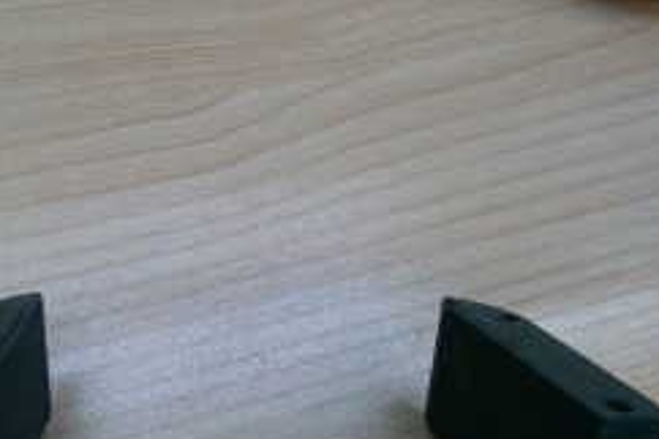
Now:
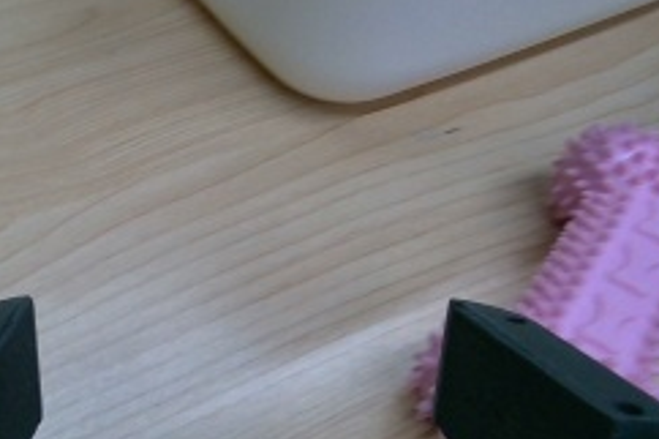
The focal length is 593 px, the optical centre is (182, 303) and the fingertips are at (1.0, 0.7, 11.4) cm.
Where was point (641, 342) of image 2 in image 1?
out of view
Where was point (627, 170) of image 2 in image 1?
out of view
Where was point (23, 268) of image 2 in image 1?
[247, 146]
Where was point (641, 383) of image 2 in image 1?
out of view
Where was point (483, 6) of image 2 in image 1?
out of view
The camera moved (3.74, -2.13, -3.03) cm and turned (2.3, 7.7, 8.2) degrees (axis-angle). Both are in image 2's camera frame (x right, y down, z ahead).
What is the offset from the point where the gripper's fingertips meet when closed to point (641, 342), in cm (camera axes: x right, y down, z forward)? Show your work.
Match in image 1: out of view, so can't triangulate
Depth ≈ 13.1 cm
Right of the camera = (x − centre x) × depth / focal length = (641 − 182) × 13.1 / 593 = 10.1 cm
Down from the camera = (y − centre y) × depth / focal length = (342 − 303) × 13.1 / 593 = 0.9 cm
From the fingertips = (right, down, depth) − fingertips = (10.1, 0.9, 13.1) − (1.0, 0.7, 11.4) = (9.1, 0.2, 1.7) cm
Between the fingers? no
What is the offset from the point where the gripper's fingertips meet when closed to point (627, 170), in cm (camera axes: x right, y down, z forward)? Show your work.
Match in image 1: out of view, so can't triangulate
Depth ≈ 16.1 cm
Right of the camera = (x − centre x) × depth / focal length = (627 − 182) × 16.1 / 593 = 12.1 cm
Down from the camera = (y − centre y) × depth / focal length = (170 − 303) × 16.1 / 593 = -3.6 cm
From the fingertips = (right, down, depth) − fingertips = (12.1, -3.6, 16.1) − (1.0, 0.7, 11.4) = (11.1, -4.3, 4.7) cm
Between the fingers? no
